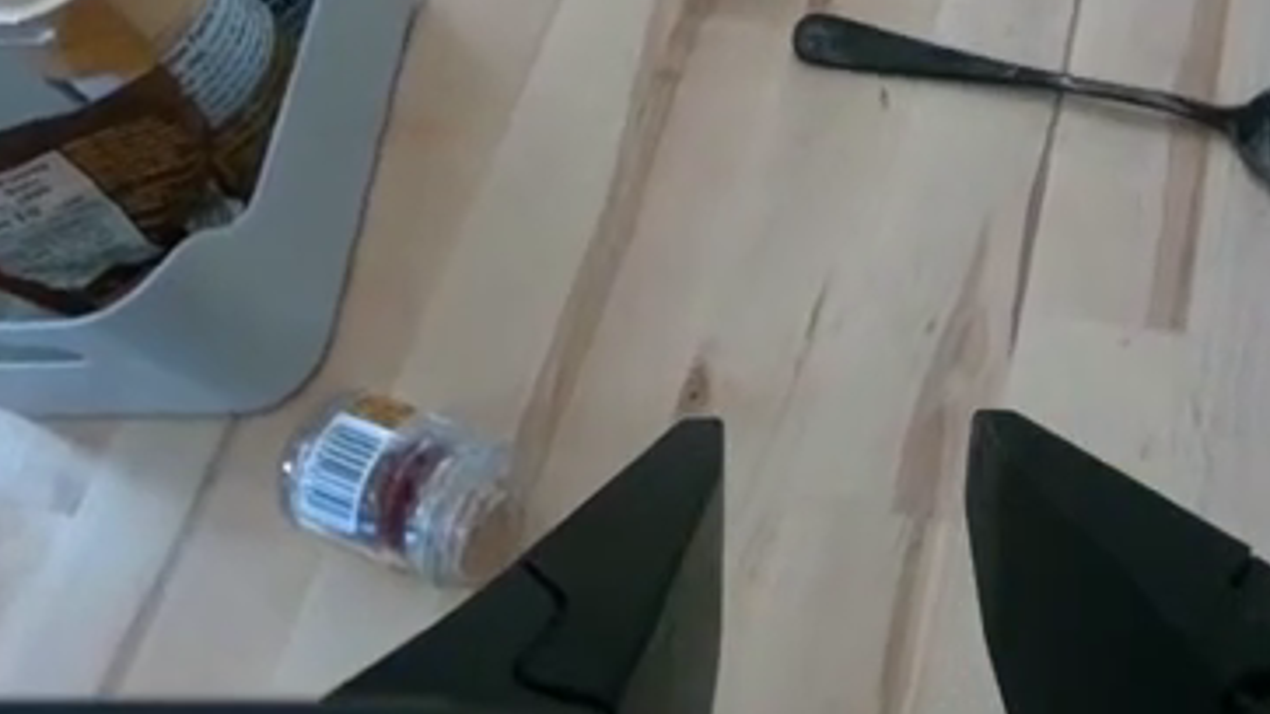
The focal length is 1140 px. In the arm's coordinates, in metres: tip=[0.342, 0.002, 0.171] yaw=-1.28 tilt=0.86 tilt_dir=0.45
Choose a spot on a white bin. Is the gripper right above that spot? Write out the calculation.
White bin: pixel (204, 344)
Where the gripper would land: (938, 707)
Offset right in the image ≈ -0.188 m
Offset up in the image ≈ 0.092 m
Image right, in the arm's axes = (cos(yaw), sin(yaw)) = (cos(-1.28), sin(-1.28)) = (0.287, -0.958)
Image up, in the arm's axes = (-sin(yaw), cos(yaw)) = (0.958, 0.287)
Move = offset right * image right + offset up * image up = -0.188 * (0.287, -0.958) + 0.092 * (0.958, 0.287) = (0.034, 0.207) m
Goal = tip + move = (0.342, 0.002) + (0.034, 0.207) = (0.376, 0.209) m
Length of the move = sqrt(0.034^2 + 0.207^2) = 0.210 m
Lined up (within 0.02 m)? 0.210 >= 0.02, so no
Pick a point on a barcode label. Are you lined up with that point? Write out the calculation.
Barcode label: pixel (355, 442)
Where the gripper would land: (938, 707)
Offset right in the image ≈ -0.142 m
Offset up in the image ≈ 0.062 m
Image right, in the arm's axes = (cos(yaw), sin(yaw)) = (cos(-1.28), sin(-1.28)) = (0.287, -0.958)
Image up, in the arm's axes = (-sin(yaw), cos(yaw)) = (0.958, 0.287)
Move = offset right * image right + offset up * image up = -0.142 * (0.287, -0.958) + 0.062 * (0.958, 0.287) = (0.019, 0.154) m
Goal = tip + move = (0.342, 0.002) + (0.019, 0.154) = (0.361, 0.156) m
Length of the move = sqrt(0.019^2 + 0.154^2) = 0.155 m
Lined up (within 0.02 m)? 0.155 >= 0.02, so no
